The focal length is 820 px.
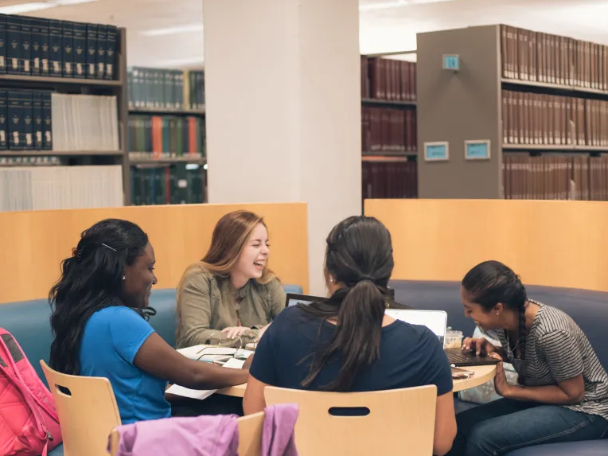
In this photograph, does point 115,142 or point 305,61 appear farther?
point 115,142

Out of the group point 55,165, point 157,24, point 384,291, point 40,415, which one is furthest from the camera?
point 157,24

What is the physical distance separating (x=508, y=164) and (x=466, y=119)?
0.44m

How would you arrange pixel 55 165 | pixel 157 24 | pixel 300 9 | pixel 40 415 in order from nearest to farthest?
pixel 40 415, pixel 300 9, pixel 55 165, pixel 157 24

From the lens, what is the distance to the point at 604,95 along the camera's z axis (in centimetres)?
693

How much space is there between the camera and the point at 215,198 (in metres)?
4.35

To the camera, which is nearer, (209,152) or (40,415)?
(40,415)

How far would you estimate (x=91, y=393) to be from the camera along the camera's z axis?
2.12 metres

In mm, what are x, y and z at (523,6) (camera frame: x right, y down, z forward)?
(2270, -2290, 8614)

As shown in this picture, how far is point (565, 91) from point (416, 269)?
3.25m

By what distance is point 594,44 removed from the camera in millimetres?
6448

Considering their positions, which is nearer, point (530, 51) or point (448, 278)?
point (448, 278)

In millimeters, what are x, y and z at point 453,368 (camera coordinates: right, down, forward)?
(477, 448, 2637)

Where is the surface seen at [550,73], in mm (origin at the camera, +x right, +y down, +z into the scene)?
(1786, -1119, 6026)

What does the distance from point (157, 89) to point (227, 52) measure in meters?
3.59

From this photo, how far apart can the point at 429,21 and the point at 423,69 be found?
162 inches

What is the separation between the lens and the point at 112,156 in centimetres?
558

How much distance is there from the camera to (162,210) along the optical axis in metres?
3.62

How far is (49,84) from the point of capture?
5264mm

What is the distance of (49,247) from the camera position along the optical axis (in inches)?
130

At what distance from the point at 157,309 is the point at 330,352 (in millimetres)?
1636

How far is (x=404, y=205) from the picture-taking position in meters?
3.83

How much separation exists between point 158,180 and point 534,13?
458cm
